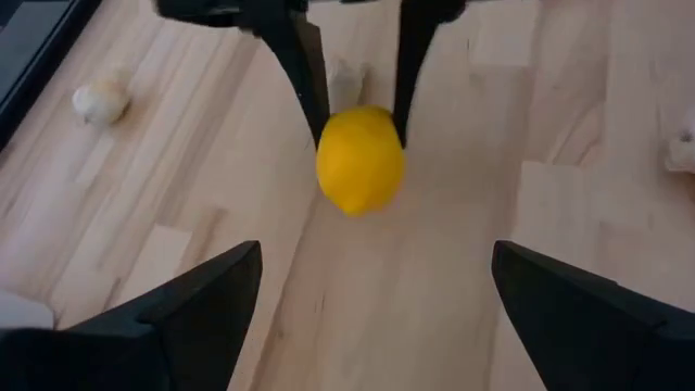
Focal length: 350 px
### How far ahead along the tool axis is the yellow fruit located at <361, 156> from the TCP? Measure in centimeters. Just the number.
7.3

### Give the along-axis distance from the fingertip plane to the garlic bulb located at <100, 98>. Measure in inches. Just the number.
9.7

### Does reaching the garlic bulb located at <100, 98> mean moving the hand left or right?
left

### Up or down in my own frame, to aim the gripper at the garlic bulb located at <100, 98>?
up

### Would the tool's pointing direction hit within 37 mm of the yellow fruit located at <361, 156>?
yes

